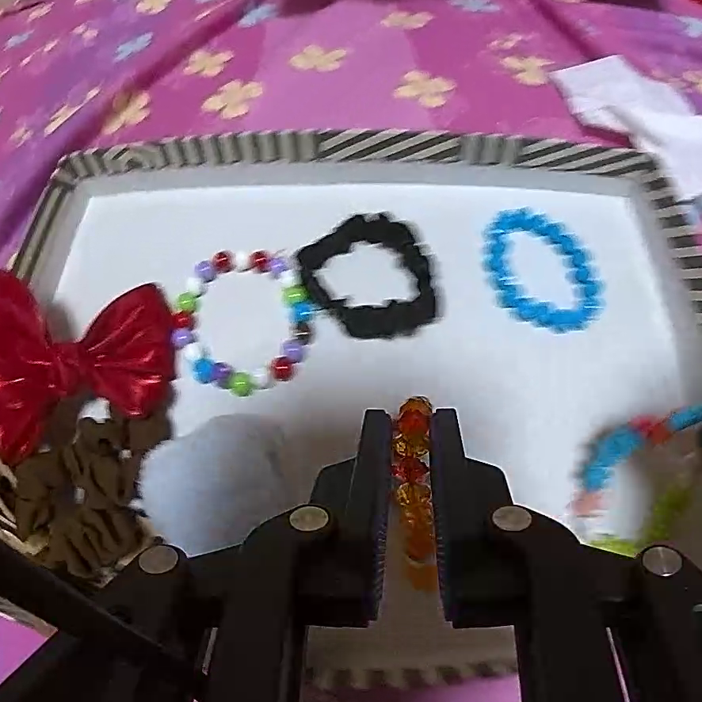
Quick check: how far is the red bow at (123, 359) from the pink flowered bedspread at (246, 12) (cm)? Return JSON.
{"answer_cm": 33.1}

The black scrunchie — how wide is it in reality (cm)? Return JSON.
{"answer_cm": 5.2}

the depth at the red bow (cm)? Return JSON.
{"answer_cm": 17.5}

